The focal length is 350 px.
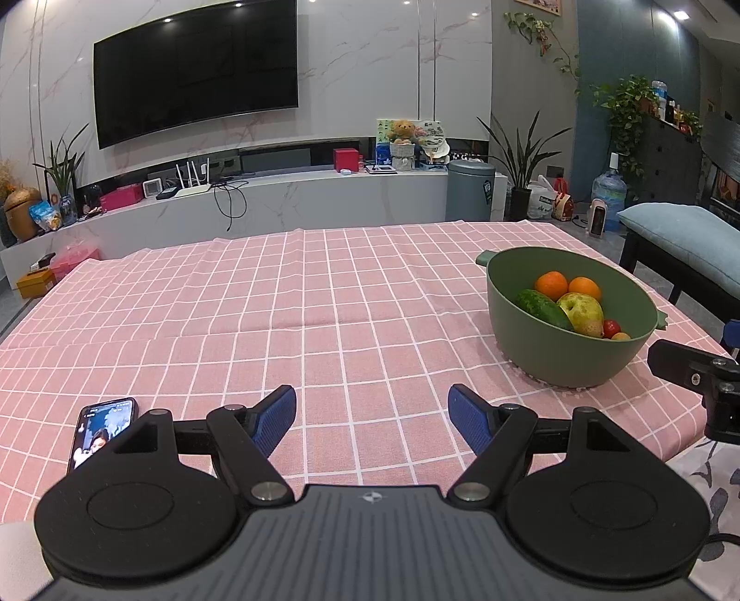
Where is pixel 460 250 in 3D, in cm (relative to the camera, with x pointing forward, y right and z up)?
(59.2, 15.7, 10.5)

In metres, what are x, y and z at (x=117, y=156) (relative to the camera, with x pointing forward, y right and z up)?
(1.531, -1.566, 0.944)

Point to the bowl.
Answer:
(569,352)

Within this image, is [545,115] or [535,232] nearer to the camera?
[535,232]

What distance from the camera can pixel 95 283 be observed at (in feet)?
1.696

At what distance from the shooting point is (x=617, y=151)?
80.26 inches

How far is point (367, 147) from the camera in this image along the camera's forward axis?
76.03 inches

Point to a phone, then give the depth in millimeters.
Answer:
[100, 432], 232 millimeters

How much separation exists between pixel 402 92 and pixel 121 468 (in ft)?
7.073

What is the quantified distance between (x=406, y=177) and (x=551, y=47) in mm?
1574

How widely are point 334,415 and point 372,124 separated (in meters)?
1.944

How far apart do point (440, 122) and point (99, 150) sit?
2.166 meters

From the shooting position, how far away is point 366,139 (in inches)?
74.81

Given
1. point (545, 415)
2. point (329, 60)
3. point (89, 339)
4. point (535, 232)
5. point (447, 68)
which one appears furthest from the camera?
point (447, 68)

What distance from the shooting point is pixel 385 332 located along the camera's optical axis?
15.23 inches

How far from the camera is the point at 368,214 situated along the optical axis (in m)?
1.845

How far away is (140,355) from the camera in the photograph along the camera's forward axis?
1.123 feet

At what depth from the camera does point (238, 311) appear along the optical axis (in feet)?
1.399
